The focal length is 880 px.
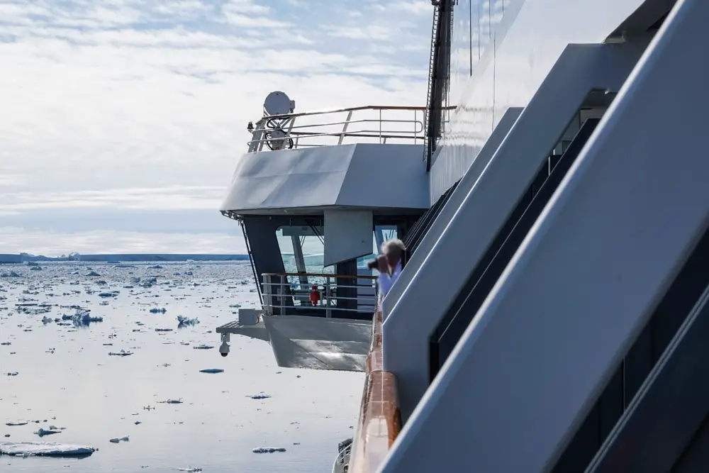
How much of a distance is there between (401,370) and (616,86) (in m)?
1.34

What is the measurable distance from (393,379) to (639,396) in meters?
1.67

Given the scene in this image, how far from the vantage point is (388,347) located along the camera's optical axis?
9.87 ft

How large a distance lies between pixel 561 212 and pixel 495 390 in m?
0.20

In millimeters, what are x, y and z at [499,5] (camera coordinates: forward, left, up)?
(4164, -688, 1096)

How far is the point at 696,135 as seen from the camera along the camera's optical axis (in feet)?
2.85

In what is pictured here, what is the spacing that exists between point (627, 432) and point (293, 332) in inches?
498

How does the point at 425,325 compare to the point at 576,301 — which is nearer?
the point at 576,301

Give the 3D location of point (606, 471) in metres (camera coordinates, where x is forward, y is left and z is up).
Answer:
(1.07, -0.31, -0.29)

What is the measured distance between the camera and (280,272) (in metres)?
15.6

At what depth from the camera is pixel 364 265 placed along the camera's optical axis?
588 inches

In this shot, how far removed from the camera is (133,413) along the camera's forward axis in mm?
47062

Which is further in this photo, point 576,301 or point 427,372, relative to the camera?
point 427,372

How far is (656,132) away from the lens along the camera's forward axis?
881mm

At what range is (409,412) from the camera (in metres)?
2.97

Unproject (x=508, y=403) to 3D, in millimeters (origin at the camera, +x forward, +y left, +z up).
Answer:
(917, -161, -175)

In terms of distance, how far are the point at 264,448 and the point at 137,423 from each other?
9.22 m

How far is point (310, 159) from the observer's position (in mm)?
14305

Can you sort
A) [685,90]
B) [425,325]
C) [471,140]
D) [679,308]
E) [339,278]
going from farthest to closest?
[339,278]
[471,140]
[425,325]
[679,308]
[685,90]

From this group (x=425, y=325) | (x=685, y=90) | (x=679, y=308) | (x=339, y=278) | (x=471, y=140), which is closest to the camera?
(x=685, y=90)

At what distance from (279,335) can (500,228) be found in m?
11.6

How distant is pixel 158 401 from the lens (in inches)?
1852

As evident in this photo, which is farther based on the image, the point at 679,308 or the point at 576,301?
the point at 679,308
